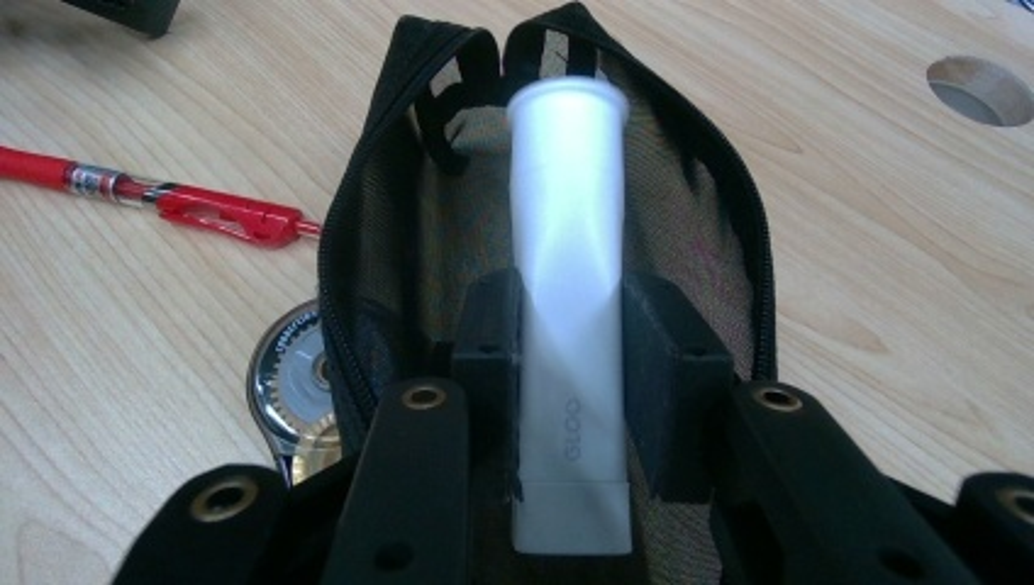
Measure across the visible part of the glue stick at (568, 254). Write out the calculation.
Actual size ≈ 9.6 cm
Endpoints: (567, 76), (570, 554)
Size in the image = √((570 − 567)² + (554 − 76)²) = 478 px
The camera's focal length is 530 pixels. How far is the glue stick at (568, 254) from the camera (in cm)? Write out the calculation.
Depth = focal length × actual size ÷ size in the image = 530 × 9.6 ÷ 478 = 10.6 cm
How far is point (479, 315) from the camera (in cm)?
8.9
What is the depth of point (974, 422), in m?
0.17
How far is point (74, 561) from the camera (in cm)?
14.0
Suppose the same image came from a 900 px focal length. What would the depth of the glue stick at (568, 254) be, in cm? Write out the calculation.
Depth = focal length × actual size ÷ size in the image = 900 × 9.6 ÷ 478 = 18.1 cm
